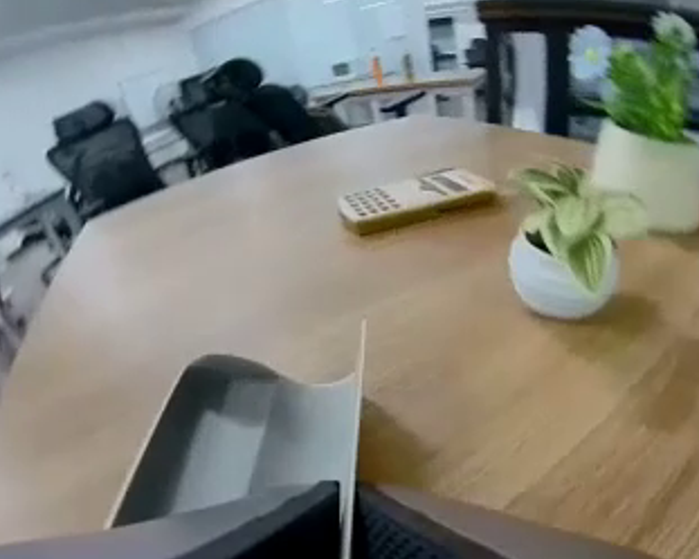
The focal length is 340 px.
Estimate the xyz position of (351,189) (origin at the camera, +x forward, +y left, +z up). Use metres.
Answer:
(0.413, -0.003, 0.110)

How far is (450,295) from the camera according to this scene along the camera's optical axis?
214 millimetres

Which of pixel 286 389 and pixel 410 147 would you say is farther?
pixel 410 147

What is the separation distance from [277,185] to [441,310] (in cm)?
36.0

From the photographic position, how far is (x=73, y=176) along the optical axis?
1.40 metres

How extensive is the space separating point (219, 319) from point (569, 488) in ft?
0.75

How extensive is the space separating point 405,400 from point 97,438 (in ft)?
0.58

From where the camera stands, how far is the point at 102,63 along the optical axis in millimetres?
3809

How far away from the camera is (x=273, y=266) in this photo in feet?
0.94

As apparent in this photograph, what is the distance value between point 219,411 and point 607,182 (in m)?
0.36

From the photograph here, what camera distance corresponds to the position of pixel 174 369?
19.8 cm

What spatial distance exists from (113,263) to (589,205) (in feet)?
1.50

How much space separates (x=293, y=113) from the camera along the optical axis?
4.052 ft

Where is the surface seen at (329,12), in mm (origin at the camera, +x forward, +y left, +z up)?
(4187, 287, 3765)

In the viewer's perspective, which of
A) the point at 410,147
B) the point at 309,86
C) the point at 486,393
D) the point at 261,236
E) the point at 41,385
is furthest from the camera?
the point at 309,86

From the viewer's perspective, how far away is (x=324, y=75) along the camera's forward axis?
4.65 m

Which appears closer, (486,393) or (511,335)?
(486,393)

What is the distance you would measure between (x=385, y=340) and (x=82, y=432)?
7.67 inches

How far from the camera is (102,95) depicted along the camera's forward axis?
12.909 ft

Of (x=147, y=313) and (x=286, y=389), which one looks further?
(x=147, y=313)

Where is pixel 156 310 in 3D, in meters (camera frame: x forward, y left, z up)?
(0.259, 0.160, -0.024)

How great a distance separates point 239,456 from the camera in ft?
0.45

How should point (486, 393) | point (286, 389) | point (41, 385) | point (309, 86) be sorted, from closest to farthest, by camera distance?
point (486, 393) → point (286, 389) → point (41, 385) → point (309, 86)
